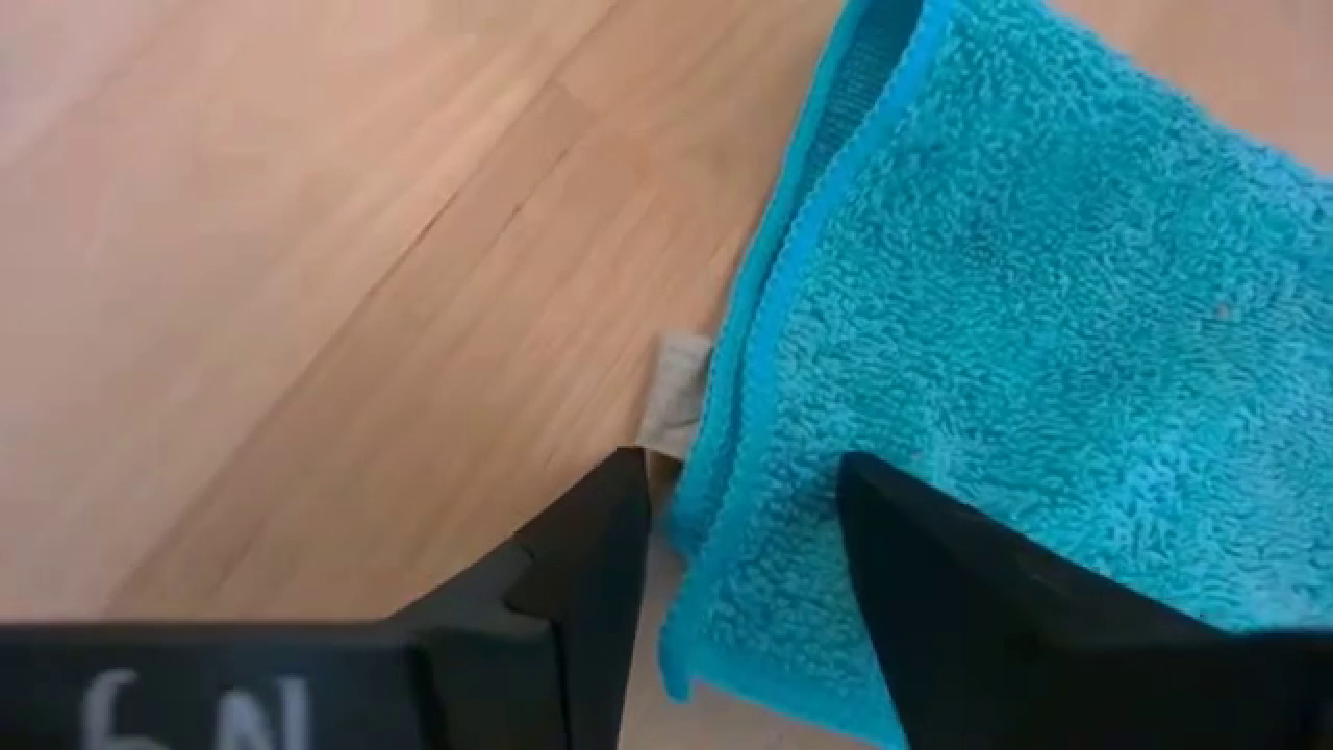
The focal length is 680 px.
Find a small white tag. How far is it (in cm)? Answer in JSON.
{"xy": [677, 396], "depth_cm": 10.5}
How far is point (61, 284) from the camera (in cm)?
8.4
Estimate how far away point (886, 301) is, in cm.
11.4
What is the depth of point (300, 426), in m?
0.090
